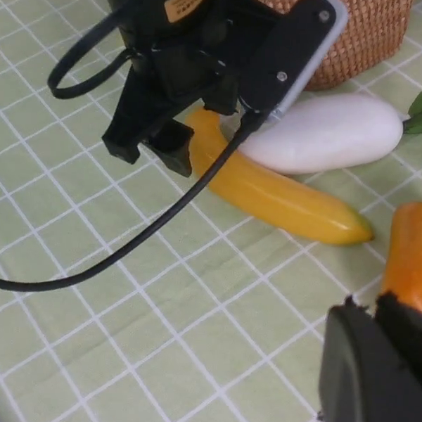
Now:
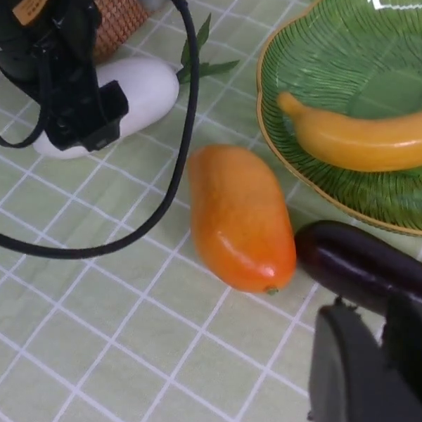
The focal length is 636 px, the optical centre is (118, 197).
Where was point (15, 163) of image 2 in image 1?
hidden
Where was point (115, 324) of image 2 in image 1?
[274, 344]
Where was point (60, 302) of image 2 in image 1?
[225, 304]
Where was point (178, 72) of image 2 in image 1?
[404, 121]
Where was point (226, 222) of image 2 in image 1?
out of view
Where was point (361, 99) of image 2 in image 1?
out of view
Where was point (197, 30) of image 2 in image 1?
out of view
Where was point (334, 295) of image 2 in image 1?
out of view
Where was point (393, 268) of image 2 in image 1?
out of view
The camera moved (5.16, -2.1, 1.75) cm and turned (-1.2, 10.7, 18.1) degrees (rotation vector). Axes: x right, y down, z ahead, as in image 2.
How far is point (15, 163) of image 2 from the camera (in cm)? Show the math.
In image 1: hidden, so can't triangulate
Estimated depth ≈ 53.1 cm
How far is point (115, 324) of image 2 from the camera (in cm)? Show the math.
In image 1: (274, 344)
Lens distortion: small
With the camera's turn undone = (274, 344) rotated by (1.2, -10.7, -18.1) degrees = (188, 290)
Shift in x = 188 − 115 = 73 px
Pixels from centre = 188 − 118 = 70 px
Depth = (focal length × move right − pixels from centre × move ahead) ÷ shift = (636 × 5.16 − 70 × 1.75) ÷ 73 = (3281.76 − 122.5) ÷ 73 = 3159.26 ÷ 73 = 43.3 cm
